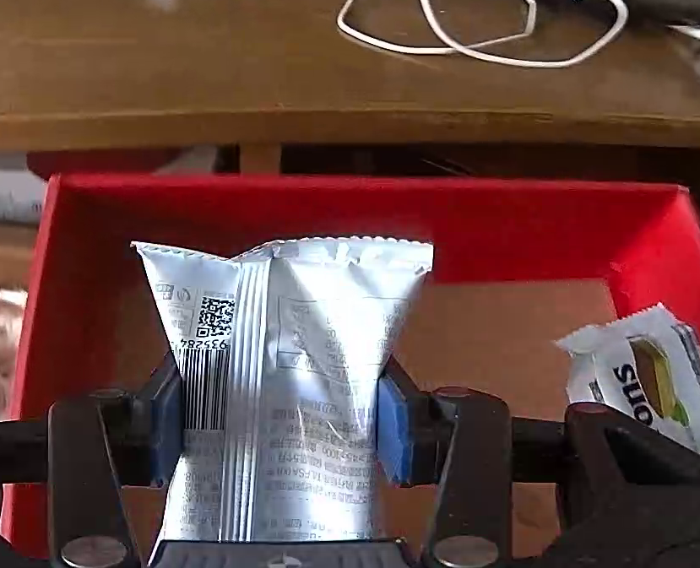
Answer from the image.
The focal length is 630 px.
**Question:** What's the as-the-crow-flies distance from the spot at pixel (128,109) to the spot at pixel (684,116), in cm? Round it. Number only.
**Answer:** 28

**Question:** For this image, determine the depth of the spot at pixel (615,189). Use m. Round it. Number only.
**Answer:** 0.27

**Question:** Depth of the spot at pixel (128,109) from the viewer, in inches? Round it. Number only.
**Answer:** 10

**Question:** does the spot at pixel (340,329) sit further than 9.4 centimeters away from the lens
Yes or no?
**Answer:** yes

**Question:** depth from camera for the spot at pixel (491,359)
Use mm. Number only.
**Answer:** 293

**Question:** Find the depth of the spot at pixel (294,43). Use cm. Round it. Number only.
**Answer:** 31

